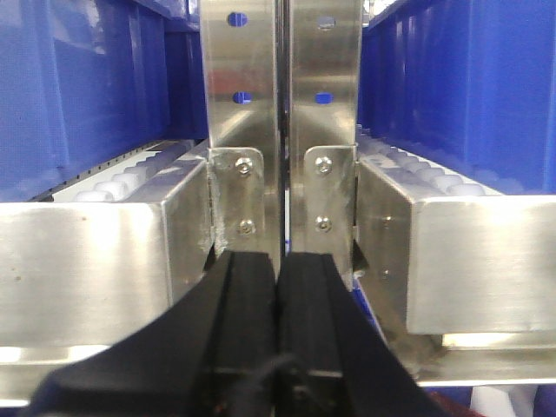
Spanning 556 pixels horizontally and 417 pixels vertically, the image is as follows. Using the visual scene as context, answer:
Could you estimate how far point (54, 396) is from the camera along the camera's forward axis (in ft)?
0.17

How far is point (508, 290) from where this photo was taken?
0.20 meters

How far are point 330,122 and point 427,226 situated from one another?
121 mm

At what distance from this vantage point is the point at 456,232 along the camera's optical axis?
19.9 centimetres

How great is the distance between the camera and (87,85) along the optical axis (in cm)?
36.2

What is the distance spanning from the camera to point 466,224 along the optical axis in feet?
0.65

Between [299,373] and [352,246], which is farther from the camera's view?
[352,246]

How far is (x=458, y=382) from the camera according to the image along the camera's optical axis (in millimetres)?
228

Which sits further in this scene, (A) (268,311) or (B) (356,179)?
(B) (356,179)

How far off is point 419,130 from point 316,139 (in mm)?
191

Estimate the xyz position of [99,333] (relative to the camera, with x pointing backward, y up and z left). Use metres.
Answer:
(-0.200, -0.066, 0.078)

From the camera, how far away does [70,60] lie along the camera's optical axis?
32.8 cm

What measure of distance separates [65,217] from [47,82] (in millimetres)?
147

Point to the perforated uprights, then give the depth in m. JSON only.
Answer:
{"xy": [302, 115], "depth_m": 0.292}

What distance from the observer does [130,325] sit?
0.650 feet

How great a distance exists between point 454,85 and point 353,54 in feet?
0.39

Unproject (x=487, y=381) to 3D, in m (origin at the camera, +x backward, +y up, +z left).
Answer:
(-0.228, -0.102, -0.116)

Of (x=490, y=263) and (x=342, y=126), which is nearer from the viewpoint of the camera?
(x=490, y=263)
